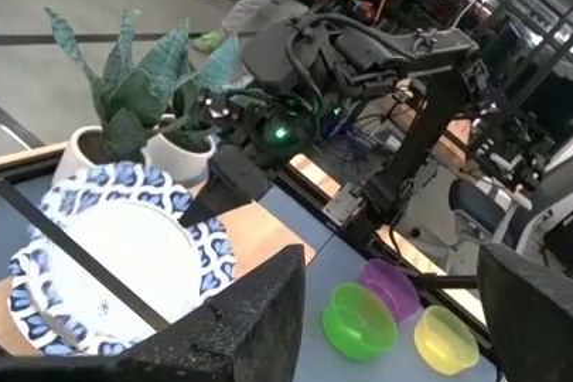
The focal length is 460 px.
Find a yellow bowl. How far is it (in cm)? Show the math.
Position in the image: (442, 336)
Opposite edges: (420, 318), (468, 366)
Apparent size = √((468 − 420)² + (366 − 318)²) = 68 px
Real size ≈ 11.0 cm
Depth = focal length × real size ÷ apparent size = 460 × 11.0 ÷ 68 = 74.4 cm
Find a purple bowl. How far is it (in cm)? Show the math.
Position in the image: (382, 279)
Opposite edges: (366, 263), (415, 312)
Apparent size = √((415 − 366)² + (312 − 263)²) = 69 px
Real size ≈ 12.1 cm
Depth = focal length × real size ÷ apparent size = 460 × 12.1 ÷ 69 = 80.7 cm
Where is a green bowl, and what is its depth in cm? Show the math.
Position in the image: (357, 320)
Opposite edges: (331, 297), (385, 352)
Apparent size = √((385 − 331)² + (352 − 297)²) = 77 px
Real size ≈ 10.9 cm
Depth = focal length × real size ÷ apparent size = 460 × 10.9 ÷ 77 = 65.1 cm
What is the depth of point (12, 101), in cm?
188.6
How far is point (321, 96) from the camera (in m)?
0.447
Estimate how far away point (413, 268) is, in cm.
94.5
